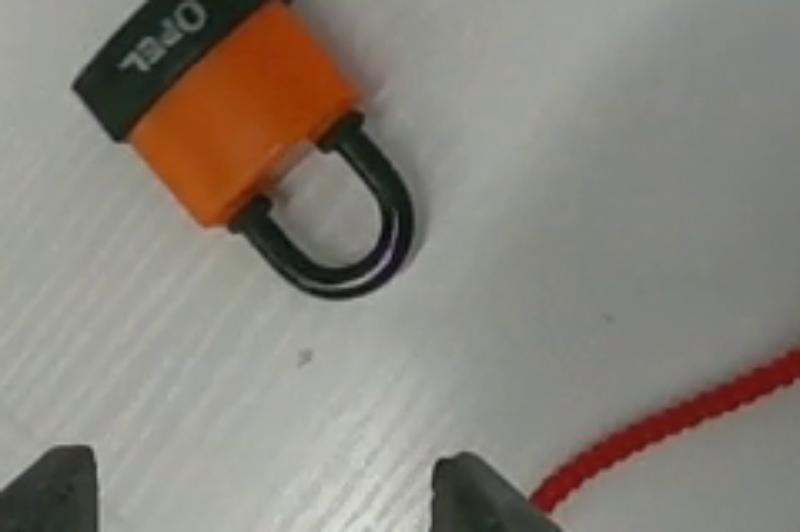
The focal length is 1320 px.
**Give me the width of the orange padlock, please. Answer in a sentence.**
I'd say 1.6 in.

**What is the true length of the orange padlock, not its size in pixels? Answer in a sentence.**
I'd say 2.8 in.

